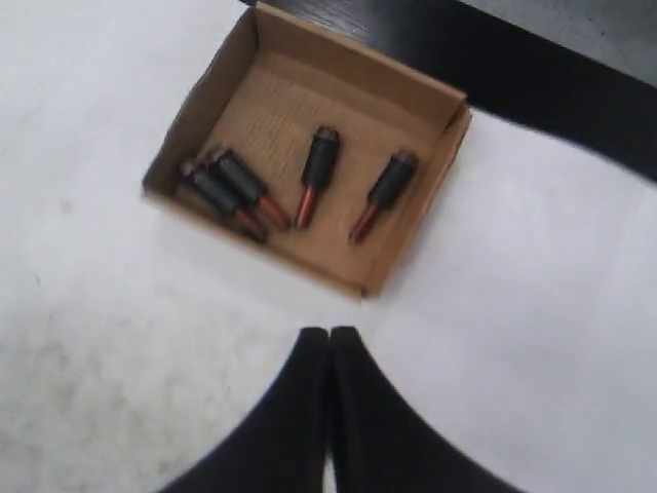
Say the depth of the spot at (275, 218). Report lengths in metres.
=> 0.317 metres
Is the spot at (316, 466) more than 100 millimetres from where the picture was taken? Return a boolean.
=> false
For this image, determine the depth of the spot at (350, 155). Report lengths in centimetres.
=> 33.7 centimetres
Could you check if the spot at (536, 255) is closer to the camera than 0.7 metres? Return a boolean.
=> true
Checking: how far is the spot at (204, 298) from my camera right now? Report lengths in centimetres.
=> 31.7 centimetres
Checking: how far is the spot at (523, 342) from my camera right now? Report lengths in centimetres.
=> 31.6 centimetres
